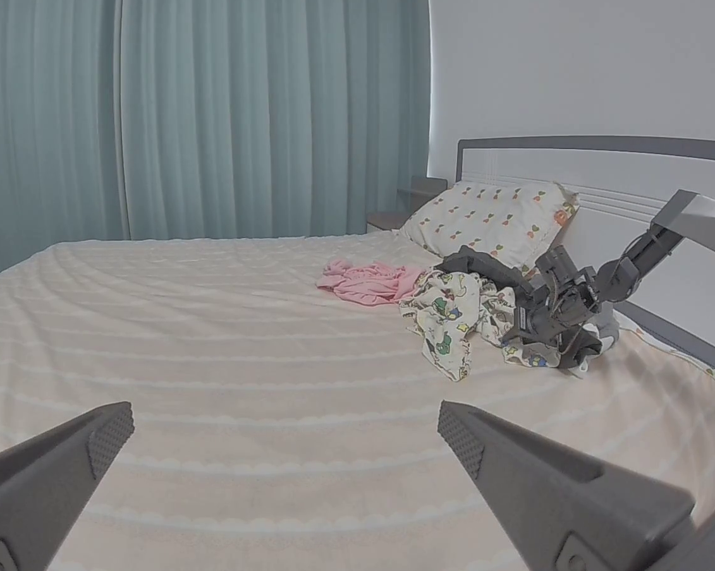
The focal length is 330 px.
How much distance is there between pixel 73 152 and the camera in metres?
1.14

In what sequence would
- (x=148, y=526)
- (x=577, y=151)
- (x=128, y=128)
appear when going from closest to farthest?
(x=148, y=526) < (x=577, y=151) < (x=128, y=128)

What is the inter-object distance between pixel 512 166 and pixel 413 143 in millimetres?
769

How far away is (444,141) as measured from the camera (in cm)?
168.9

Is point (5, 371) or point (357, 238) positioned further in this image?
point (357, 238)

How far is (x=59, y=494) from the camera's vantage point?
4.8cm

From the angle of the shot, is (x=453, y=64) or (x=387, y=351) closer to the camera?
(x=387, y=351)

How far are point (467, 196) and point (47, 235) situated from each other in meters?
2.10

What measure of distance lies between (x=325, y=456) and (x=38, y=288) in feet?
3.14

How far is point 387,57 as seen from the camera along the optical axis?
1.58 m

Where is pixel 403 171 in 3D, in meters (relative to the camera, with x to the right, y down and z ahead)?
(0.287, -0.672, 1.910)

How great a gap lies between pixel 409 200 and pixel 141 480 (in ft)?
6.09

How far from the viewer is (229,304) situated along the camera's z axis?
2.512 ft

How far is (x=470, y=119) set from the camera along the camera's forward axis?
4.763ft

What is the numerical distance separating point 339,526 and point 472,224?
3.518 ft

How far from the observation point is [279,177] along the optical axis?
159.6 centimetres

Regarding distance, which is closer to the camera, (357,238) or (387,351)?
(387,351)

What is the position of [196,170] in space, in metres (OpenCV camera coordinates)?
(-0.786, -0.568, 1.422)

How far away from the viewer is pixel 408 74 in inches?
65.53

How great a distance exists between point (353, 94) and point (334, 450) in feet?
5.62

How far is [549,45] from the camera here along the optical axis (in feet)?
3.06

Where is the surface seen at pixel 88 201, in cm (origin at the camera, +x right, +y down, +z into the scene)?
(-133.5, -40.0, 125.5)

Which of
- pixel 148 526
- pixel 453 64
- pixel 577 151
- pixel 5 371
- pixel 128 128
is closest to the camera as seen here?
pixel 148 526
